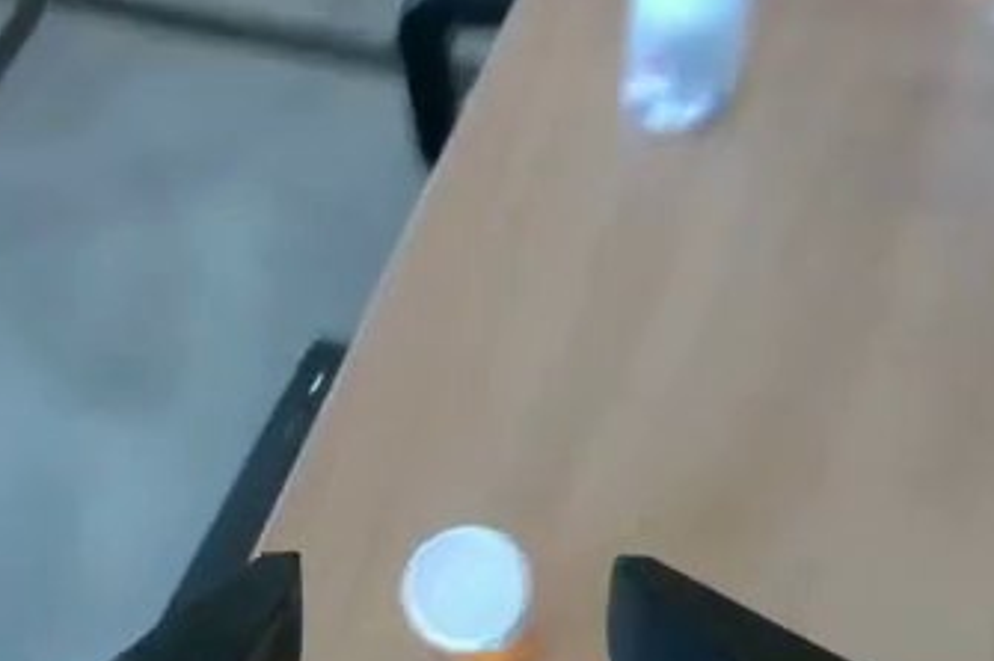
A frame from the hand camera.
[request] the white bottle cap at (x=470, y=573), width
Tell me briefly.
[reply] The white bottle cap at (x=470, y=573) has a width of 2.7 cm.
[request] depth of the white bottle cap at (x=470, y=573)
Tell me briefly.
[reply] The white bottle cap at (x=470, y=573) has a depth from the camera of 20.7 cm.
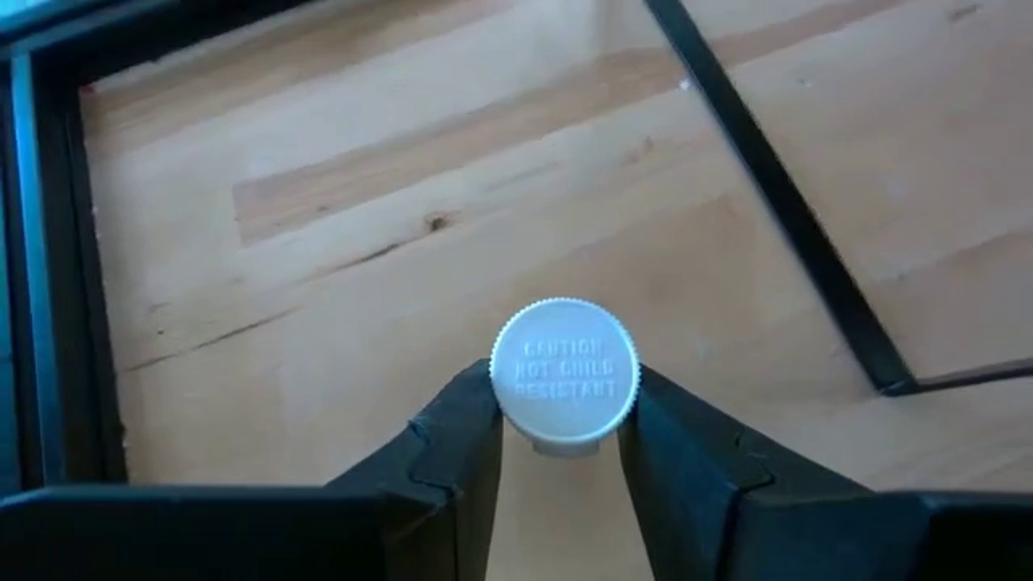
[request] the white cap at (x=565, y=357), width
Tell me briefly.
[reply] The white cap at (x=565, y=357) has a width of 2.6 cm.
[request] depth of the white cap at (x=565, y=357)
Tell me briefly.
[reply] The white cap at (x=565, y=357) has a depth from the camera of 9.2 cm.
